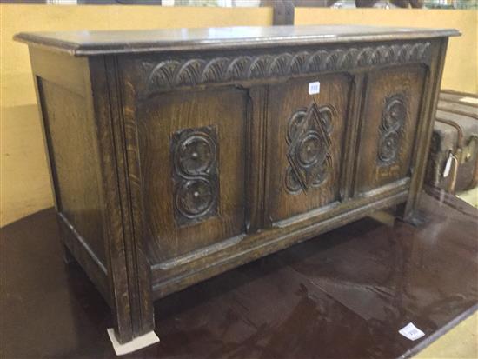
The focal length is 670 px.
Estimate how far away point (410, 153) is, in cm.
209.0
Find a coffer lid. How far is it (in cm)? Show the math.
Location: (219, 39)
Edges: (17, 39), (459, 32)
Size in the image = √((459 − 17)² + (39 − 32)²) = 442 px
True size ≈ 101.7 cm
Depth = focal length × true size ÷ size in the image = 670 × 101.7 ÷ 442 = 154.2 cm
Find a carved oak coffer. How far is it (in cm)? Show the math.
Location: (224, 144)
Edges: (54, 182), (436, 96)
Size in the image = √((436 − 54)² + (182 − 96)²) = 392 px
True size ≈ 94.4 cm
Depth = focal length × true size ÷ size in the image = 670 × 94.4 ÷ 392 = 161.3 cm
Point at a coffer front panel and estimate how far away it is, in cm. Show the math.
Location: (193, 169)
Edges: (186, 253), (198, 91)
Size in the image = √((198 − 186)² + (253 − 91)²) = 162 px
True size ≈ 37.9 cm
Depth = focal length × true size ÷ size in the image = 670 × 37.9 ÷ 162 = 156.7 cm
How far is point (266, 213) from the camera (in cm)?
174.0
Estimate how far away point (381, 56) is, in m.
1.818
